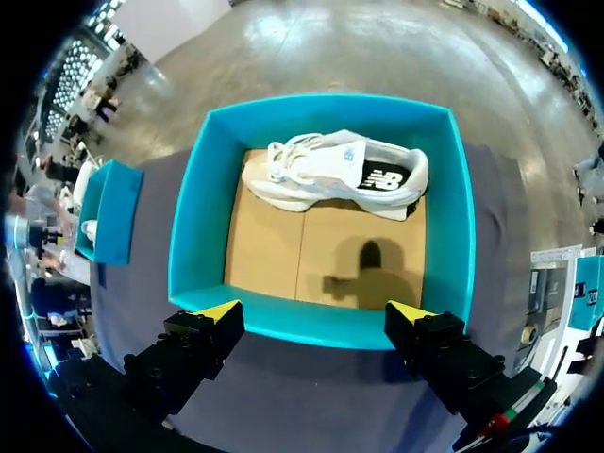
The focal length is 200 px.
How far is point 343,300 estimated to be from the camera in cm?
30.4

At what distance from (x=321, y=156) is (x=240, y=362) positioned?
0.401 m

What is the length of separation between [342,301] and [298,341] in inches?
5.55

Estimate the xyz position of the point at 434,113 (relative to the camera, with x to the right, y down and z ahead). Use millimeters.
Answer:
(165, -164, 202)

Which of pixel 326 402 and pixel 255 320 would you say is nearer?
pixel 255 320

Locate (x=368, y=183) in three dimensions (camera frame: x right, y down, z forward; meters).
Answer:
(0.079, -0.072, 0.281)

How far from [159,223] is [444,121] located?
0.630 meters

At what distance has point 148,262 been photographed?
38.9 centimetres

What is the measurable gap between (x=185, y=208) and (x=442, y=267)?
36.5cm

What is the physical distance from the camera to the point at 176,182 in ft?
1.341

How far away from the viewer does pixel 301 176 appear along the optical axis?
0.246 metres

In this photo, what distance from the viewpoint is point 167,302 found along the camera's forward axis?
362 mm

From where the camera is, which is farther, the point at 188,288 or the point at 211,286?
the point at 211,286

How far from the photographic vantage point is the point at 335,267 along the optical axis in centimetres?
31.5

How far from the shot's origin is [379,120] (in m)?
0.248

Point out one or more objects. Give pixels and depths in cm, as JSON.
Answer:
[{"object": "white-and-tan shoe", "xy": [335, 175], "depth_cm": 22.9}]

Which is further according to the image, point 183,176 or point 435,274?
point 183,176

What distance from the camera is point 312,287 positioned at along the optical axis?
0.315 meters
